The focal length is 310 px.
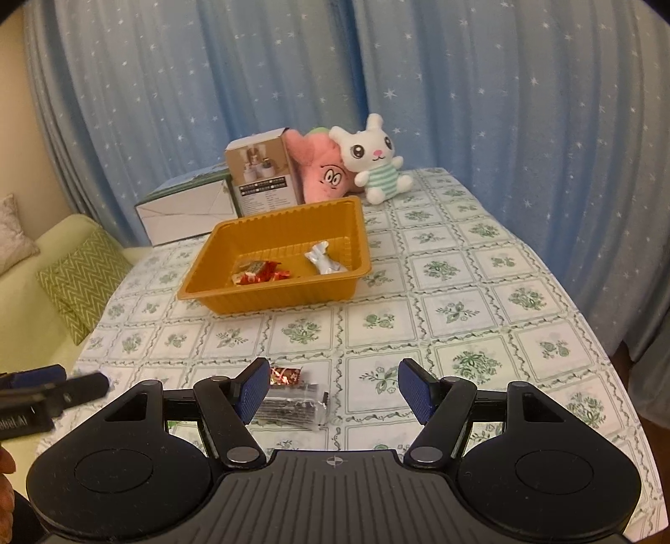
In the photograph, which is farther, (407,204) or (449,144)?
(449,144)

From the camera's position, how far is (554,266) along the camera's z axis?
90.4 centimetres

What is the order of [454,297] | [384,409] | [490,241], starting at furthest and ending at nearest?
[490,241], [454,297], [384,409]

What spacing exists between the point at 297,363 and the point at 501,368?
9.03 inches

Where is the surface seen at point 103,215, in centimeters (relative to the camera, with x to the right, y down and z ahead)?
(-114.8, -36.8, 122.2)

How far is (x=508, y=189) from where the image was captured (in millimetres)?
799

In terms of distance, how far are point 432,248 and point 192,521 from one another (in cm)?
49.0

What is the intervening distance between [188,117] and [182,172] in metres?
0.22

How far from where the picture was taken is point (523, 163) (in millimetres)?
723

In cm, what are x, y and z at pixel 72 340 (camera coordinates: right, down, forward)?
(-114.3, 22.0, 100.4)

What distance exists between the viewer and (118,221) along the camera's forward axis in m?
1.26

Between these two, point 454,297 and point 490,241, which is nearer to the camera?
point 454,297

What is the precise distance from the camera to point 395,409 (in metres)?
0.29

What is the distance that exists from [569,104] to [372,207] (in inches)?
25.74

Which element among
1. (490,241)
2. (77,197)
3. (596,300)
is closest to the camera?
(490,241)

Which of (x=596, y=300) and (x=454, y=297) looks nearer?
(x=454, y=297)

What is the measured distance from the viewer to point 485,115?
2.246 feet

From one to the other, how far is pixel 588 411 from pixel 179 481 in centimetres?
34.3

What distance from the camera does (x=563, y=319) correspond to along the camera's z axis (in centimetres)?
31.3

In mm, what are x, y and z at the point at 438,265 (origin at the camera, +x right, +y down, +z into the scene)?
(156, -35, 447)

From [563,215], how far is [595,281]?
0.35 meters

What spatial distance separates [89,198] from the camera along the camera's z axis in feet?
3.83

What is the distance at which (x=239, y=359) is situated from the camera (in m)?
0.38
